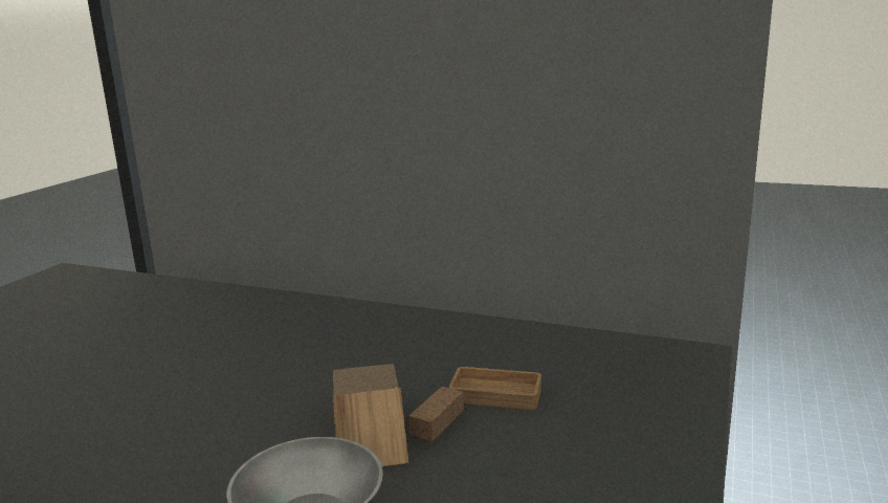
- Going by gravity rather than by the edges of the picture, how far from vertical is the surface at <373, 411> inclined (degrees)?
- about 42°
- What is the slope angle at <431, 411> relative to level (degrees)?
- about 1°
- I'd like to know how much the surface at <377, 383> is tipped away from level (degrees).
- about 0°
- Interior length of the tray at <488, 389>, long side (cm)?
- about 9.0 cm
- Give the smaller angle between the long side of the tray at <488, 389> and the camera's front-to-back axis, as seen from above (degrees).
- about 76°
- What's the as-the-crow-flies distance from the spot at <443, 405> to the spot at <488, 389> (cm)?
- about 8.5 cm
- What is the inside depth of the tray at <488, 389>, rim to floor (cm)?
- about 1.3 cm
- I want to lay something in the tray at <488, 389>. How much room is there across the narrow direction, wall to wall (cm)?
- about 4.6 cm
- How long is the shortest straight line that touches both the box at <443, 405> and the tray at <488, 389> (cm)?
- about 1.0 cm
